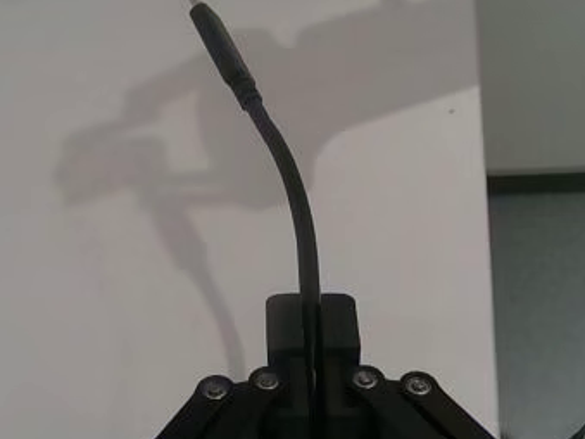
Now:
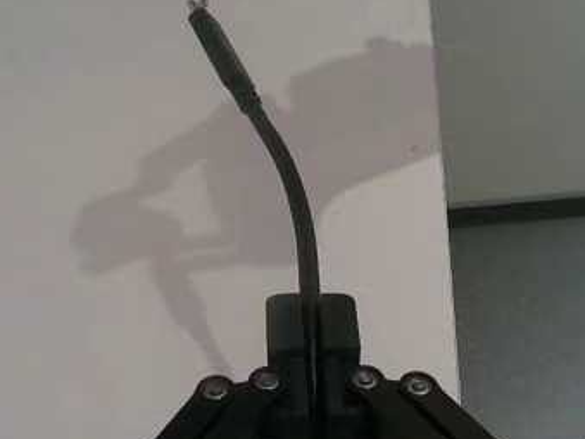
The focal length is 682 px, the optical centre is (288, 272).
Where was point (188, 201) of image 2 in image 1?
[184, 136]
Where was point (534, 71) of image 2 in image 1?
[549, 37]
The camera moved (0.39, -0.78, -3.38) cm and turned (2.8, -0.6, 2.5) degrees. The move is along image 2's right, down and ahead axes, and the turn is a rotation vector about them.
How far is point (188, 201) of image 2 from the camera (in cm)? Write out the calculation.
In image 1: (184, 136)
Lens distortion: small
Corrected for the turn = (184, 136) rotated by (-2.8, 0.6, -2.5) degrees = (187, 175)
Shift in y = 175 - 201 = -26 px
Pixels from centre = 175 - 272 = -97 px
Depth = (focal length * move down - pixels from centre * move ahead) / shift = (682 * (-0.78) - (-97) * (-3.38)) / (-26) = (-531.96 - 327.86) / (-26) = -859.82 / (-26) = 33.1 cm
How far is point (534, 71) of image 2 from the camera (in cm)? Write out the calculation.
In image 1: (549, 37)
Lens distortion: small
Corrected for the turn = (549, 37) rotated by (-2.8, 0.6, -2.5) degrees = (543, 62)
Shift in x = 543 - 534 = 9 px, too small to triangulate
Estimated depth ~ 117.1 cm
